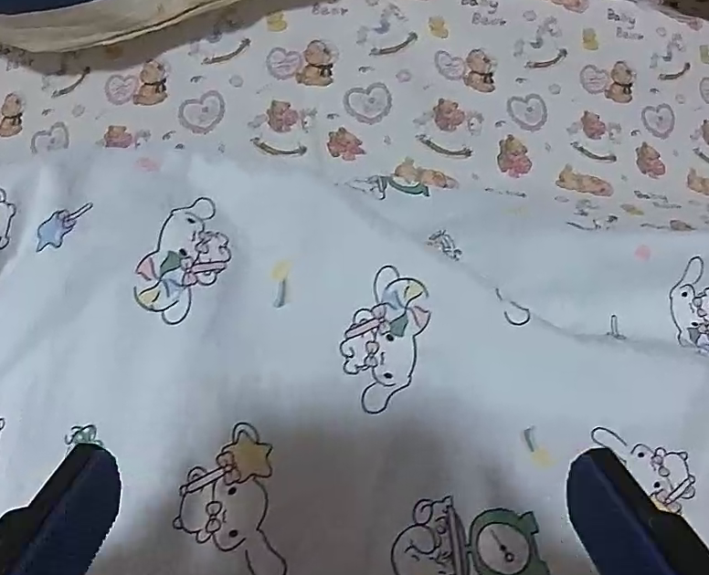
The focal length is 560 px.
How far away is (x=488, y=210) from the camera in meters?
0.30

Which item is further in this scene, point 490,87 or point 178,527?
point 490,87

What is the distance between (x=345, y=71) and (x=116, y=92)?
7.04 inches

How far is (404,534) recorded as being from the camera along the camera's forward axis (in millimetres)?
167

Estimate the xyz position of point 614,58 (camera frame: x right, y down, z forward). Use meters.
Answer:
(0.224, -0.196, 0.417)

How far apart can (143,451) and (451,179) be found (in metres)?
0.30

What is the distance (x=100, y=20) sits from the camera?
334 mm

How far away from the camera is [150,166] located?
23.6cm

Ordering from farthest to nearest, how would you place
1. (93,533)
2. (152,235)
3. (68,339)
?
(152,235) → (68,339) → (93,533)

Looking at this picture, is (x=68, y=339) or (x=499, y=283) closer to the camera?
(x=68, y=339)

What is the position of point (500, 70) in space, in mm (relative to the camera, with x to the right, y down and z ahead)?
(118, -174, 417)

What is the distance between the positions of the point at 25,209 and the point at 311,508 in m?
0.16

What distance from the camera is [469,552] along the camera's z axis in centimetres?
15.9

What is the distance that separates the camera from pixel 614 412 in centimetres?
21.0

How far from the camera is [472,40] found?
0.41 meters

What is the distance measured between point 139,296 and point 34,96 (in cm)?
30.0

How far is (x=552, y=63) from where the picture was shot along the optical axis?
1.367ft

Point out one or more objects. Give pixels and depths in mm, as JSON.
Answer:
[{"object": "bear-and-heart printed bedsheet", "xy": [434, 111], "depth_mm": 410}]
